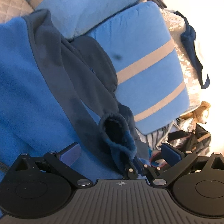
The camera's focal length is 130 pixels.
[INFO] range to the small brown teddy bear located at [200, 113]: 84.0 centimetres.
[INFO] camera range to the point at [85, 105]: 32.6 centimetres.
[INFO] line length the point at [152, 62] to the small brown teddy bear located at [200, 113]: 73.9 centimetres.
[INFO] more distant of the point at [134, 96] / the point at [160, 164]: The point at [160, 164].
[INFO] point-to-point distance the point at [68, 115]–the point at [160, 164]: 55.0 centimetres.
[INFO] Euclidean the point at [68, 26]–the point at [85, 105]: 22.5 centimetres.
